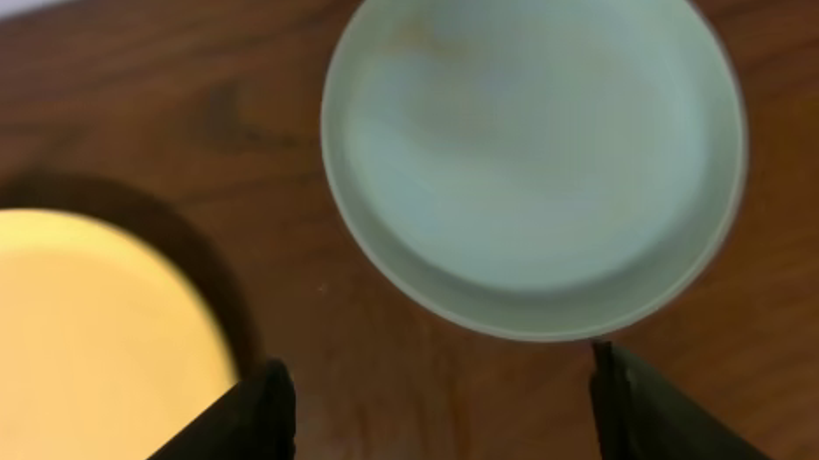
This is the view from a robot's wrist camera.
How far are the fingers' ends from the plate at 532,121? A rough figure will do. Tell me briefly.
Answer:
Measured at the fingertips, my distance to the plate at 532,121 is 8 inches.
